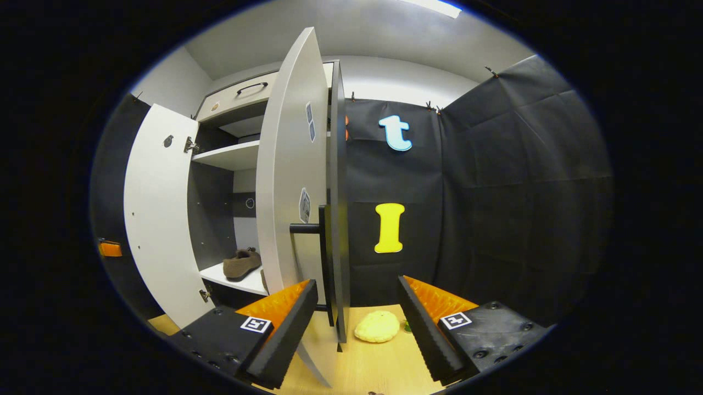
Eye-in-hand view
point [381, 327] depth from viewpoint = 50 cm.
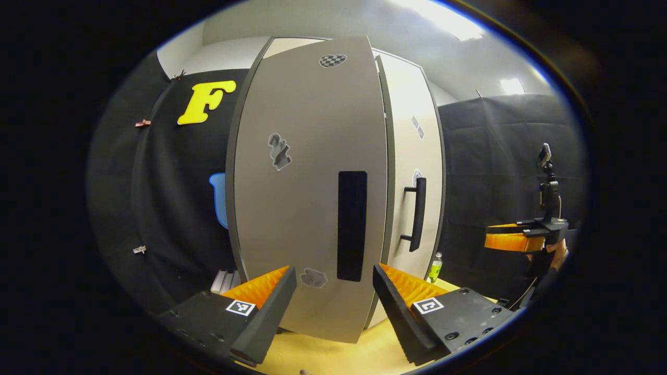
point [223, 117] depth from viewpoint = 65 cm.
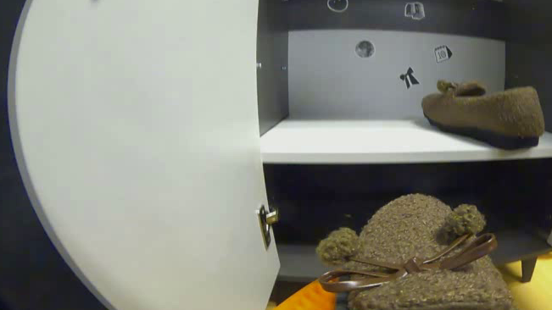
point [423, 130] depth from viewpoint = 37 cm.
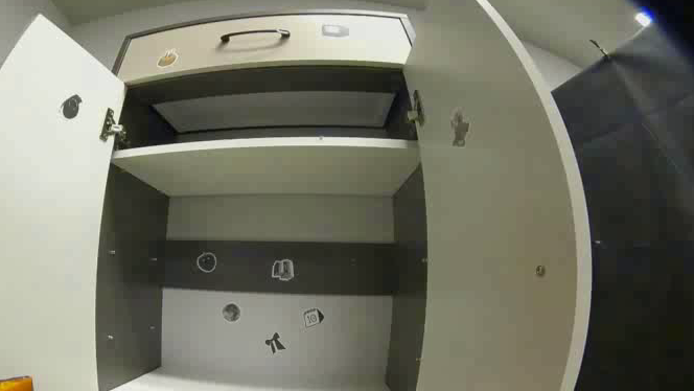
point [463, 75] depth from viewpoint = 34 cm.
